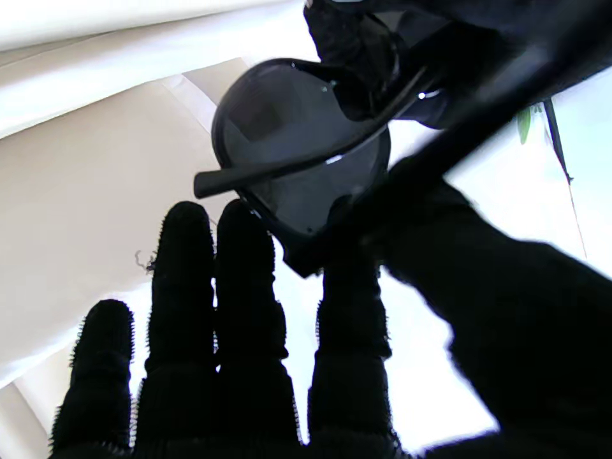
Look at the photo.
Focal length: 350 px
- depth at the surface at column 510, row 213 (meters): 0.77
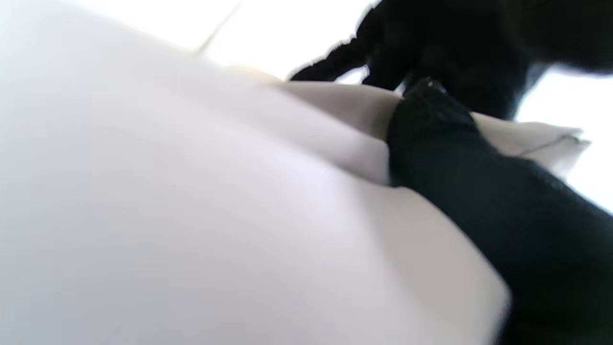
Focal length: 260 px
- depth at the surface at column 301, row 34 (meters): 0.54
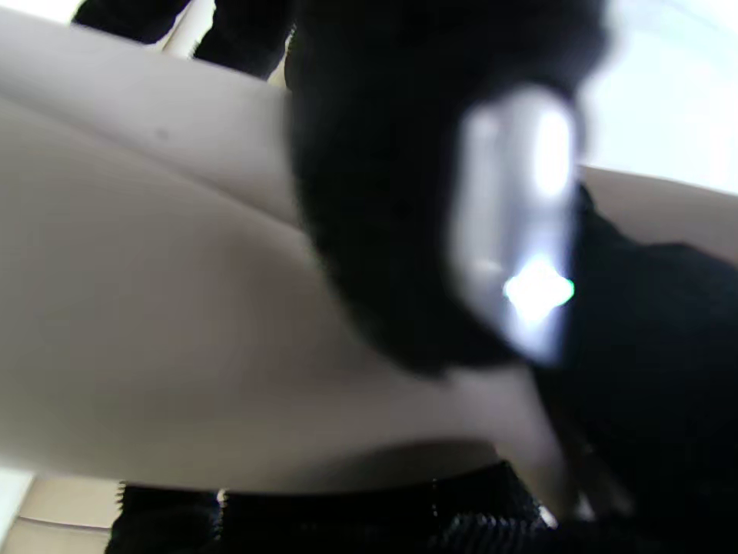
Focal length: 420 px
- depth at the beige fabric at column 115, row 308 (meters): 0.07
